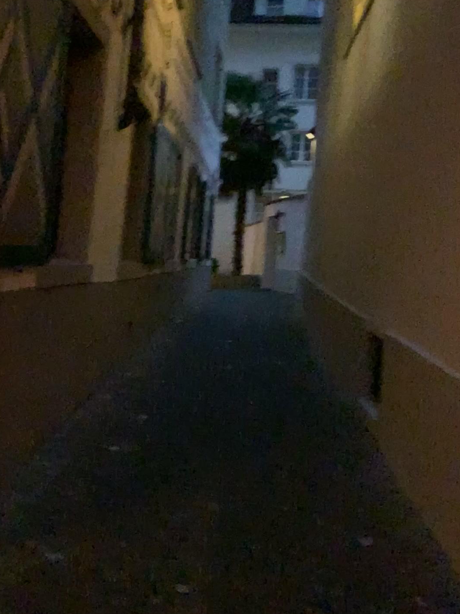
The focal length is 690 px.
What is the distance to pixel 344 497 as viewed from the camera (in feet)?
11.8

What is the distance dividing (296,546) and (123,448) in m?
1.49

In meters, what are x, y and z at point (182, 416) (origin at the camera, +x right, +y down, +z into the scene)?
(-0.34, 0.78, 4.99)

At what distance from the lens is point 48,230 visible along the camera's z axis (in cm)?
383

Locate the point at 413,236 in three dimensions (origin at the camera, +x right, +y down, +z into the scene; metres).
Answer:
(1.09, -0.41, 4.08)

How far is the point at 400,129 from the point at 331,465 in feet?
7.31

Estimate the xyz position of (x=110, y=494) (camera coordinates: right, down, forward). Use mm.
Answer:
(-605, 946, 3542)

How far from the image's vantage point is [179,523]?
3.27m

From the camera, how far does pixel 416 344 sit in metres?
3.80

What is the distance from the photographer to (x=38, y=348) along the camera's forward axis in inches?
152

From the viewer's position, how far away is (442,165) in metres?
3.53

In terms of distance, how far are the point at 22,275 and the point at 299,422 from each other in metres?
2.40

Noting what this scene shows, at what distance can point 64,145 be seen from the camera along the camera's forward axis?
14.6ft

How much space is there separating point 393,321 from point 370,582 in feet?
6.57

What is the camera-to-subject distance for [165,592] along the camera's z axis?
265cm

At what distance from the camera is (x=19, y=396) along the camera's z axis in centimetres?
358

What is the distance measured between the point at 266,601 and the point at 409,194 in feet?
8.44
